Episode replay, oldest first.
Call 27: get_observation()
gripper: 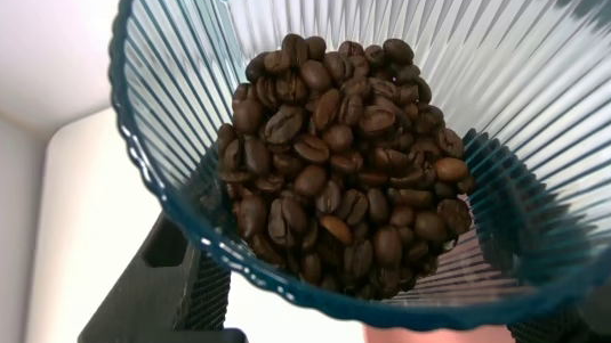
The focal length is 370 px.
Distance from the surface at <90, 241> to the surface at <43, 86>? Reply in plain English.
Going straight from the surface at <43, 86> to the surface at <90, 241> covers 19.3 cm.
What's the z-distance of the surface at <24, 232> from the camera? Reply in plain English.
Looking through the camera, the surface at <24, 232> is about 43.2 cm away.
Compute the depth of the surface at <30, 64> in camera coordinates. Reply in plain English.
The range from the camera to the surface at <30, 64> is 40.8 cm.
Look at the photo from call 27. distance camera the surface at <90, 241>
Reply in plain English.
From the lens, the surface at <90, 241> is about 41.3 cm away.
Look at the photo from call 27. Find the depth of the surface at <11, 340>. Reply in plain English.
The distance between the lens and the surface at <11, 340> is 38.0 cm.
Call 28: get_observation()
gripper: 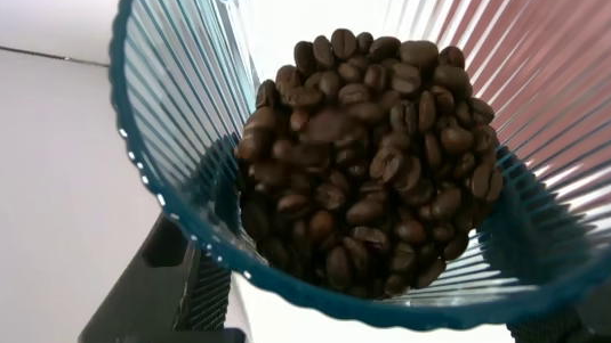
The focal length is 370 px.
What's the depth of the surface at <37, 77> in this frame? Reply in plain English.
From the viewpoint of this photo, the surface at <37, 77> is 44.2 cm away.
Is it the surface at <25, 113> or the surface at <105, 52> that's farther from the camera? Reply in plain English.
Out of the surface at <25, 113> and the surface at <105, 52>, the one further from the camera is the surface at <105, 52>.
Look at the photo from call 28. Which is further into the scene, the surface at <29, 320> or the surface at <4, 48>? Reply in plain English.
Comparing how far the surface at <29, 320> and the surface at <4, 48> are from the camera, the farther is the surface at <4, 48>.
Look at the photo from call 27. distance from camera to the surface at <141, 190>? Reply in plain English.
Measured from the camera, the surface at <141, 190> is 42.0 cm away.
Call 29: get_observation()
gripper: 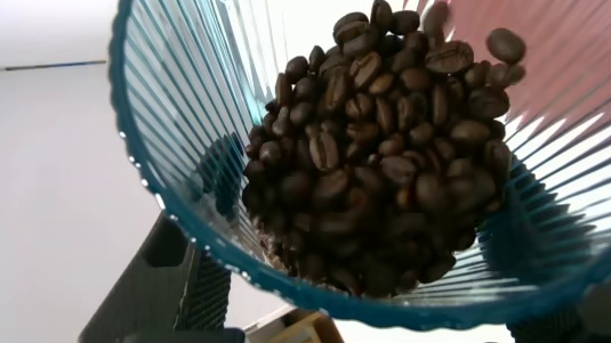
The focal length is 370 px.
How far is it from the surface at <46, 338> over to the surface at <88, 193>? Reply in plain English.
Straight-line distance, the surface at <46, 338> to the surface at <88, 193>: 15.3 cm.
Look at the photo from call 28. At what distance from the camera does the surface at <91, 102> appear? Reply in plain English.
The photo places the surface at <91, 102> at a depth of 46.2 cm.
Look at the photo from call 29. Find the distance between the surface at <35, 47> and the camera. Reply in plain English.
From the lens, the surface at <35, 47> is about 46.3 cm away.
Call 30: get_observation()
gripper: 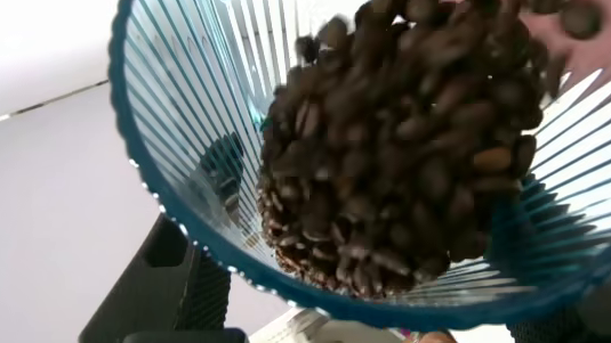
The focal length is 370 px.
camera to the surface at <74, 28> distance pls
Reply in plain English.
From where the picture was taken, the surface at <74, 28> is about 44.6 cm away.
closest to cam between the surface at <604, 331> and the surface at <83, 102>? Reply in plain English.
Of the surface at <83, 102> and the surface at <604, 331>, the one nearer the lens is the surface at <604, 331>.
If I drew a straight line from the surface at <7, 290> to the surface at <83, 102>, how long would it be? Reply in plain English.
Measured point to point, the surface at <7, 290> and the surface at <83, 102> are 26.8 cm apart.
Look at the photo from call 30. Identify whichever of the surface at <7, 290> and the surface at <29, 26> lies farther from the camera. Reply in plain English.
Between the surface at <7, 290> and the surface at <29, 26>, the more distant from the lens is the surface at <7, 290>.
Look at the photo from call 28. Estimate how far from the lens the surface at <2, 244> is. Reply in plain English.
The estimated depth of the surface at <2, 244> from the camera is 34.5 cm.
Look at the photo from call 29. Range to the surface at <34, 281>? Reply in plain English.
Relative to the camera, the surface at <34, 281> sits at a depth of 39.9 cm.
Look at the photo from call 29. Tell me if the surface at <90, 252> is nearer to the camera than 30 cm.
no
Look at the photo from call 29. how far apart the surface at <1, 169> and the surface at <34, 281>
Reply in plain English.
The distance of the surface at <1, 169> from the surface at <34, 281> is about 14.6 cm.
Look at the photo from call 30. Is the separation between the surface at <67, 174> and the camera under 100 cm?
yes
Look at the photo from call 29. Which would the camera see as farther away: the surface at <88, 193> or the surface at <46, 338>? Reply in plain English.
Between the surface at <88, 193> and the surface at <46, 338>, the one lying at greater depth is the surface at <88, 193>.
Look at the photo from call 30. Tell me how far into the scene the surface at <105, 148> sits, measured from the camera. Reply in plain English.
The camera's distance to the surface at <105, 148> comes out to 53.6 cm.
